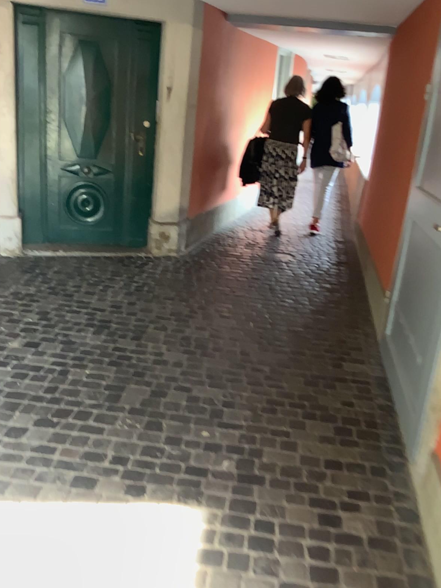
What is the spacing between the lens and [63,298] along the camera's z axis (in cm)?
413

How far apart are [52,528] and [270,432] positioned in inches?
42.6

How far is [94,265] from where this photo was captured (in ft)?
16.2

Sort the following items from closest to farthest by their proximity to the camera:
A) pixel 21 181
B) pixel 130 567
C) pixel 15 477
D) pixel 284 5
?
pixel 130 567 → pixel 15 477 → pixel 284 5 → pixel 21 181

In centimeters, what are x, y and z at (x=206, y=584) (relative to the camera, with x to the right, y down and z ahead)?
(-5, 92, 185)

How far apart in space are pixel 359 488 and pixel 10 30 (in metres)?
4.09

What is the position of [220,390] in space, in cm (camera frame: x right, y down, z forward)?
(0, 51, 308)

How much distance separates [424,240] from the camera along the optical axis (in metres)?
2.94

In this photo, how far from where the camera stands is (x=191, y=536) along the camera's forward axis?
6.69 ft

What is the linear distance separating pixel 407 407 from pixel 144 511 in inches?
52.0

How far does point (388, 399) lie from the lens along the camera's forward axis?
121 inches

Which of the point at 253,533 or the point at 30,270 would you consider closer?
the point at 253,533

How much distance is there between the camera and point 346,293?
4.65 m

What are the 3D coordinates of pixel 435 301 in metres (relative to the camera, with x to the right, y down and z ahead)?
(0.93, 0.03, 2.52)

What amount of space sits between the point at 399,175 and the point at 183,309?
82.2 inches

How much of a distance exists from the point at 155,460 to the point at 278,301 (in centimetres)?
216

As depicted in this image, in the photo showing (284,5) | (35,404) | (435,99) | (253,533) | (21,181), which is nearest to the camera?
(253,533)

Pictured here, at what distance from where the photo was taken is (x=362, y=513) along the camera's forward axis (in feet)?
7.26

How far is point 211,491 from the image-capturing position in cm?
227

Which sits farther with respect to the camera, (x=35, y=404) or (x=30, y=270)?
(x=30, y=270)

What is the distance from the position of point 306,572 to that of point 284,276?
3207 mm

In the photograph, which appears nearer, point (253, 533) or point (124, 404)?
point (253, 533)

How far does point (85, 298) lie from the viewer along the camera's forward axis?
4.17 m
